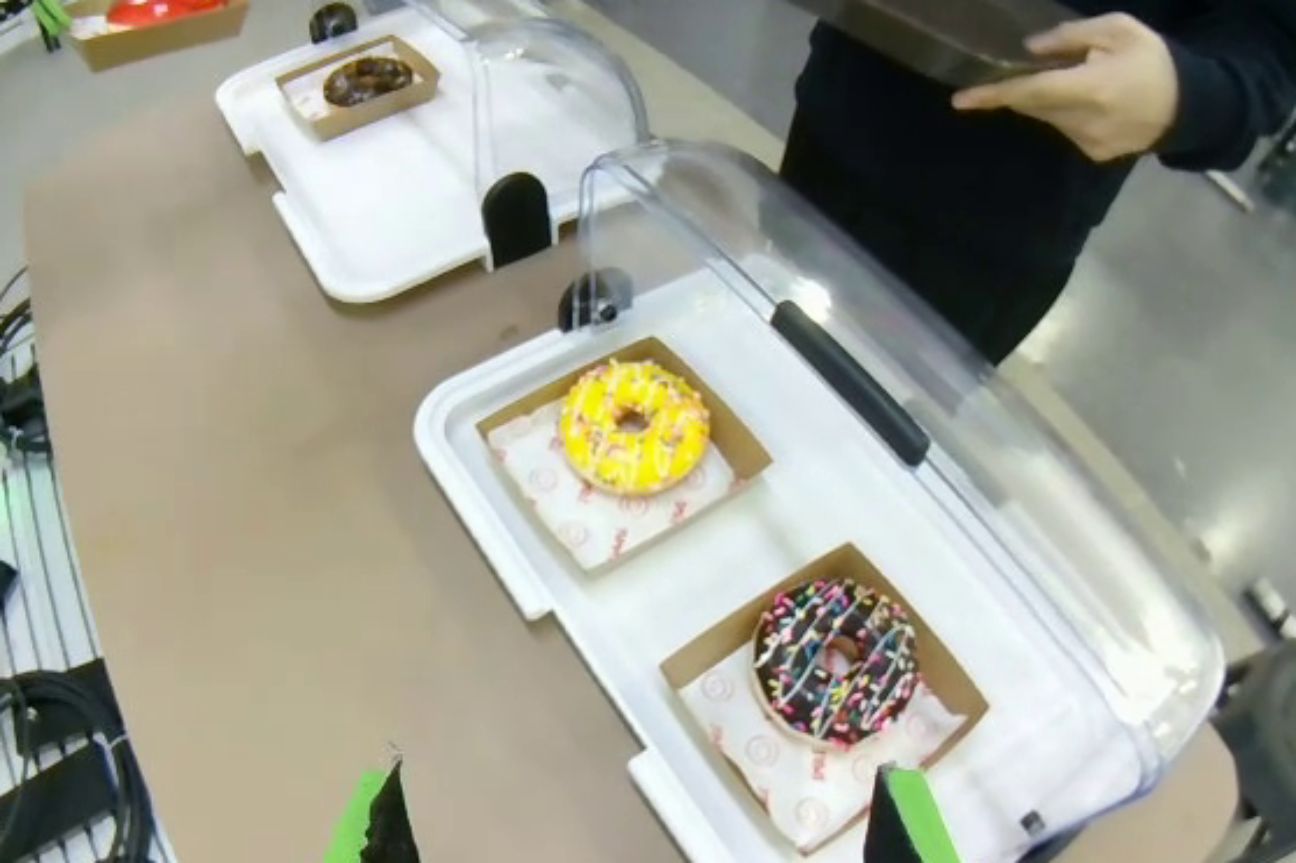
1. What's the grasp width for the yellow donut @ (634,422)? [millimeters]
94 millimeters
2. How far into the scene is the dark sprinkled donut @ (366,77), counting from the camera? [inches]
It's roughly 28.8 inches from the lens.
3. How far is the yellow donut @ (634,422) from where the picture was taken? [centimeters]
I'd say 52.6 centimeters.
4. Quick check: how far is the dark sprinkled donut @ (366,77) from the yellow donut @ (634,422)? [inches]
I get 20.5 inches.
